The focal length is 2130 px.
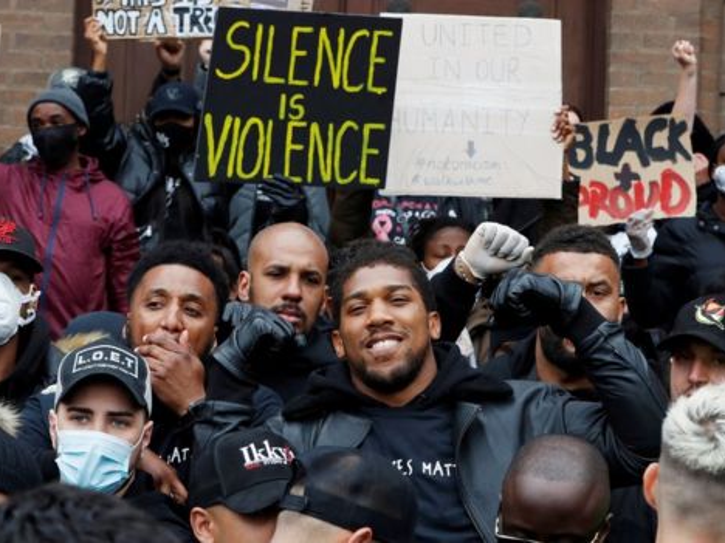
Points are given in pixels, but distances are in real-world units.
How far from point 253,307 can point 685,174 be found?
3011 millimetres

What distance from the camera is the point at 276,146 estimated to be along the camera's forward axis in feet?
27.3

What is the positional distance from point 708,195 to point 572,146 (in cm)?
86

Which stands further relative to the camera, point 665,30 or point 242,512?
point 665,30

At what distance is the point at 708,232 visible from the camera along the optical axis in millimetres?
9085

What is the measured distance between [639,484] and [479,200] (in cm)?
360

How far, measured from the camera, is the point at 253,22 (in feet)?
27.4

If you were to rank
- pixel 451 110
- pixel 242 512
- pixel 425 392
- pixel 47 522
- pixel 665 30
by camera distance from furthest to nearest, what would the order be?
pixel 665 30 > pixel 451 110 > pixel 425 392 > pixel 242 512 > pixel 47 522

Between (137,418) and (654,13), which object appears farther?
(654,13)

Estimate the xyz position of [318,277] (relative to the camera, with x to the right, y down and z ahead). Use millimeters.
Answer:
(-151, 21, 7281)

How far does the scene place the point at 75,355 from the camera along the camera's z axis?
5.97 metres

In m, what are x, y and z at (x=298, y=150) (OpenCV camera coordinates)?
(-0.25, -0.47, 8.35)

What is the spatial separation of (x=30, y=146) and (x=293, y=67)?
1.85 meters

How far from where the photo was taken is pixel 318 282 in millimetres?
7285

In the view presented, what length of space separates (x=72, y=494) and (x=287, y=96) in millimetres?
5514

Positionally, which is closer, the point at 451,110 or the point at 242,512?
the point at 242,512

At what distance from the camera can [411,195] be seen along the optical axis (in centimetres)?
936

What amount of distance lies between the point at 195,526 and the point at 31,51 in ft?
22.9

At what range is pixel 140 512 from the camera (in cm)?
299

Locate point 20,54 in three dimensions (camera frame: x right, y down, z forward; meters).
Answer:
(-1.89, -1.20, 11.82)

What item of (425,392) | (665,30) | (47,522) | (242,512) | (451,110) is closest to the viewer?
(47,522)

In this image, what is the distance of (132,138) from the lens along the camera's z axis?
9.61 metres

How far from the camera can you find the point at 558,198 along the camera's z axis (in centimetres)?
899
